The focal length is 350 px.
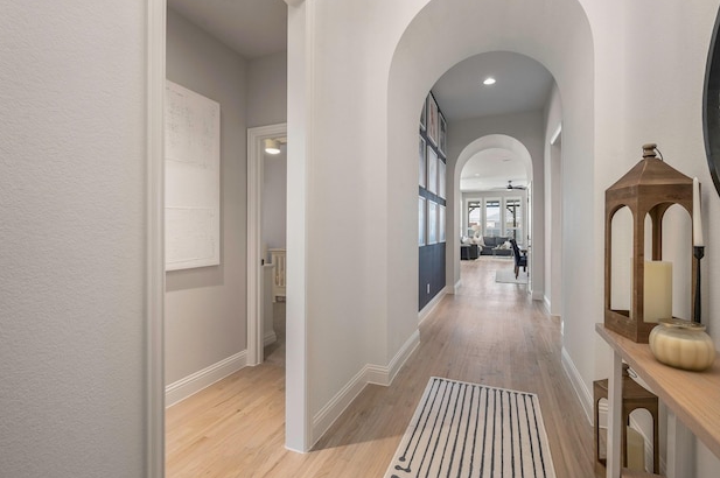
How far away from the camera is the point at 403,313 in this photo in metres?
2.98

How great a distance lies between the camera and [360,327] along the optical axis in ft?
8.07

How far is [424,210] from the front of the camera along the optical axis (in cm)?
432

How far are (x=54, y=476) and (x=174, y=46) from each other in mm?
2485

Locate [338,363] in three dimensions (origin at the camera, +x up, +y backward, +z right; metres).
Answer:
(-0.76, -2.15, -0.13)

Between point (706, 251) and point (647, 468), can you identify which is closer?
point (706, 251)

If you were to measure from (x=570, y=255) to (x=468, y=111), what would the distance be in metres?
3.60

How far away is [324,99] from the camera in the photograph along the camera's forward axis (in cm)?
194

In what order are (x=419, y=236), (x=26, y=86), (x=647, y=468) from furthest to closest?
(x=419, y=236) → (x=647, y=468) → (x=26, y=86)

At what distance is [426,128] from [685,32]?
3.13 metres

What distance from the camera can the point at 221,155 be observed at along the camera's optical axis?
273 cm

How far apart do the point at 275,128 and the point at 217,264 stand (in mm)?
1182

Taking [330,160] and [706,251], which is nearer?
[706,251]

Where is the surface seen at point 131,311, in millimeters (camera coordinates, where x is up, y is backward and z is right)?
(-187, -899, -590)

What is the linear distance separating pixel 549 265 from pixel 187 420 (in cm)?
476

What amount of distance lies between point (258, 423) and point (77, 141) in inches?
71.4

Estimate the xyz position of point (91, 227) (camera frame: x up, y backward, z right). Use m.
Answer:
(0.03, -0.81, -0.62)

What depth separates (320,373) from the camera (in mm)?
1922

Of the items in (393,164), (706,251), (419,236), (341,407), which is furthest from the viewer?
(419,236)

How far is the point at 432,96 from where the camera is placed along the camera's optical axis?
15.6ft

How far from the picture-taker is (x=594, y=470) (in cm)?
161

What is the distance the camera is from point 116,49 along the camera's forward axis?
0.85m

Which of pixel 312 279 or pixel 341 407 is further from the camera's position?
pixel 341 407
